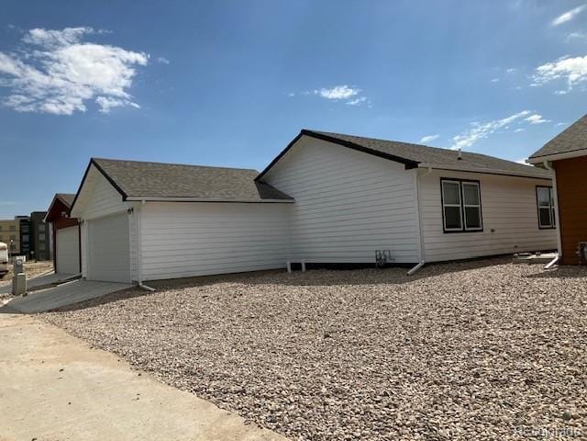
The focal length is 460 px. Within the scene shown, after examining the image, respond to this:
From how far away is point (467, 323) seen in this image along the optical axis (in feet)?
19.4

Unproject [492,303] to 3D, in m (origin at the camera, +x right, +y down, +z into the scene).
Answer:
(2.90, 1.21, 6.75)

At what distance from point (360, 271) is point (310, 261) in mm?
3209

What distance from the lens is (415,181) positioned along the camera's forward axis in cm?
1239

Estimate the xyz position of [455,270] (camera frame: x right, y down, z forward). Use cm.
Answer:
(394, 122, 1130)

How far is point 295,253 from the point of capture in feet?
55.1

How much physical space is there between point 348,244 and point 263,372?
9.75 meters

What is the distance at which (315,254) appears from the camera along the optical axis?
15.8 metres

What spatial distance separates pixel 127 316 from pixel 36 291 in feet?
27.6

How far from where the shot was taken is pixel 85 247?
18.1 m

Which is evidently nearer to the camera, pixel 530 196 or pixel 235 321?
pixel 235 321

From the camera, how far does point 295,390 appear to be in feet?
14.6

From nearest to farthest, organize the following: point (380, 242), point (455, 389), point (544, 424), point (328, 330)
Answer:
point (544, 424) → point (455, 389) → point (328, 330) → point (380, 242)

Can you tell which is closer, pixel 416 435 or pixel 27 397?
pixel 416 435

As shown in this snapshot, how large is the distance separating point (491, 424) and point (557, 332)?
2.31m

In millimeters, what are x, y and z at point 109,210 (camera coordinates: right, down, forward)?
(-6275, -329, 15836)

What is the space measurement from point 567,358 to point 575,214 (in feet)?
26.1

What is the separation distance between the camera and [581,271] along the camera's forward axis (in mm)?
9398

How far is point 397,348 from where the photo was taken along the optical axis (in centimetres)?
539

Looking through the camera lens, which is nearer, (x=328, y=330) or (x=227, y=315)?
(x=328, y=330)

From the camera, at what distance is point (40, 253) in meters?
56.2

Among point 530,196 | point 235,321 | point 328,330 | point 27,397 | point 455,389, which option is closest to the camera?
point 455,389

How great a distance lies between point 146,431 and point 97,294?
34.3 feet
